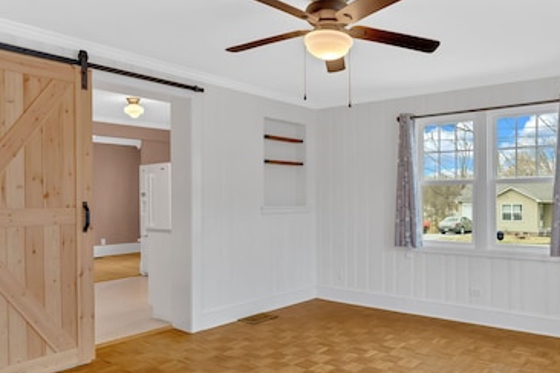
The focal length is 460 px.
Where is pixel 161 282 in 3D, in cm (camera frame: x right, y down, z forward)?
(-123, 103, 509)

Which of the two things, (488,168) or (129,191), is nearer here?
(488,168)

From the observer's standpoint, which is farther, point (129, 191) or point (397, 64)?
point (129, 191)

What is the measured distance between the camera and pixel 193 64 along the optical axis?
4.44 metres

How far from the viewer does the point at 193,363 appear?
3723 millimetres

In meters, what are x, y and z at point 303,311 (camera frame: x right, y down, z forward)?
(0.29, 1.45, 5.28)

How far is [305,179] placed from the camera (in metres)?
5.96

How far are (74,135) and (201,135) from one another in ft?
3.96

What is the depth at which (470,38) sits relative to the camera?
338 centimetres

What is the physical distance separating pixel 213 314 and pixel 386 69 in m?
2.97

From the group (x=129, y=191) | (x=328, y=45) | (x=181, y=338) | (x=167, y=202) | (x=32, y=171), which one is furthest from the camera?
(x=129, y=191)

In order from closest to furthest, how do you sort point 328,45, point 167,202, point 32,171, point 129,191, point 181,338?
point 328,45, point 32,171, point 181,338, point 167,202, point 129,191

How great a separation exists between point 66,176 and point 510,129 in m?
4.04

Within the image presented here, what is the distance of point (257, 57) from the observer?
410 centimetres

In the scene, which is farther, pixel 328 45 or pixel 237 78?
pixel 237 78

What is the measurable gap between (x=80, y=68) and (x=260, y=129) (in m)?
1.98

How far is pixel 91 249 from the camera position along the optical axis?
3916mm

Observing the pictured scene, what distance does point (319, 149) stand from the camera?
6.01 meters

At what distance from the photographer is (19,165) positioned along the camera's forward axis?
11.8 feet

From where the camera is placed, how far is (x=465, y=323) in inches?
179

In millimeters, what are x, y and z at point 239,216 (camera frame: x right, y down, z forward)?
(-412, 329, 5076)

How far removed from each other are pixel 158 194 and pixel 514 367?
4094 millimetres

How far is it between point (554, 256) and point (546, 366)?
3.56ft
